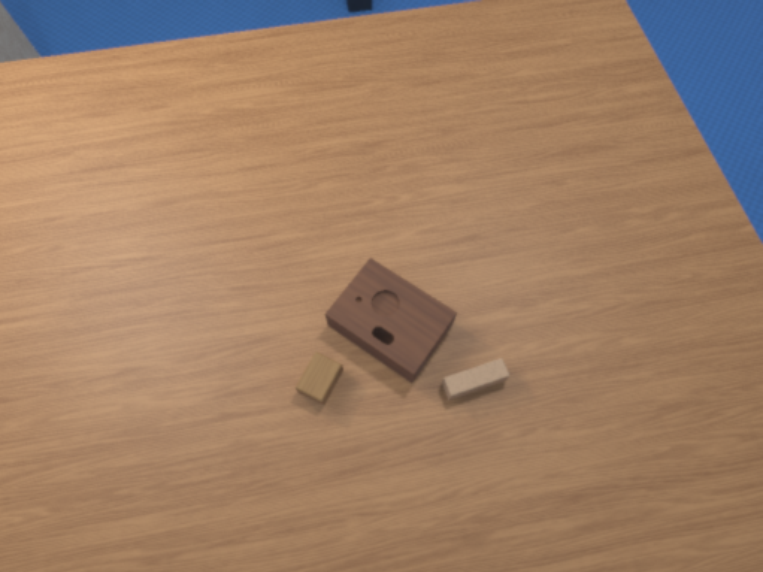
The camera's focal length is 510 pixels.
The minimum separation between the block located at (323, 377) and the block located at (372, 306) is 2.8 centimeters.
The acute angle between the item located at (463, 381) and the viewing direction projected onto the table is 71°.
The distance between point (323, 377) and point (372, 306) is 8.3 centimeters.
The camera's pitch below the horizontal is 66°.
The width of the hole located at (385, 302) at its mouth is 2.8 centimeters.
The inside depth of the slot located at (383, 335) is 1.9 centimeters.
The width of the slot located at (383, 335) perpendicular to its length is 1.3 centimeters.
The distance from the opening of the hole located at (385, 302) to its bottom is 0.6 centimeters.
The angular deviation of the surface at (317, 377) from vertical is 90°.
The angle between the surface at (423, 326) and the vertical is 90°.
